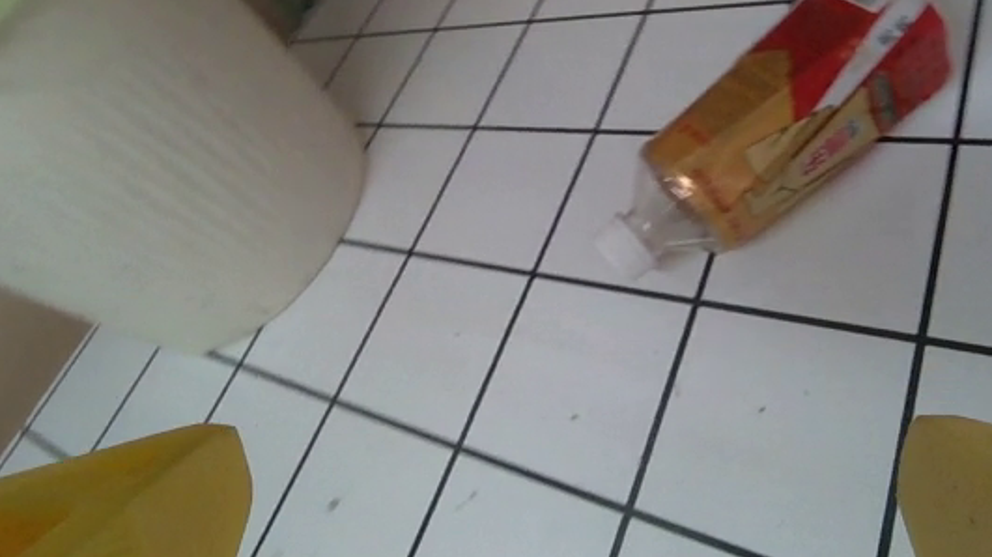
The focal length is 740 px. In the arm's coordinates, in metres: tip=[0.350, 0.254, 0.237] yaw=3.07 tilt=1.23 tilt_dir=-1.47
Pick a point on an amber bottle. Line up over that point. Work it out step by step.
Amber bottle: at (781, 152)
Going straight down, the gripper lands: below the picture
Offset right in the picture ~ 0.022 m
Offset up in the picture ~ 0.188 m
Picture right, in the arm's axes = (cos(yaw), sin(yaw)) = (cos(3.07), sin(3.07)) = (-0.997, 0.072)
Picture up, in the arm's axes = (-sin(yaw), cos(yaw)) = (-0.072, -0.997)
Move = offset right * picture right + offset up * picture up = 0.022 * (-0.997, 0.072) + 0.188 * (-0.072, -0.997) = (-0.035, -0.186) m
Goal = tip + move = (0.350, 0.254) + (-0.035, -0.186) = (0.315, 0.068) m
Distance to move = sqrt((-0.035)**2 + (-0.186)**2) = 0.189 m
Lined up before the move (within 0.02 m)? 0.189 >= 0.02, so no
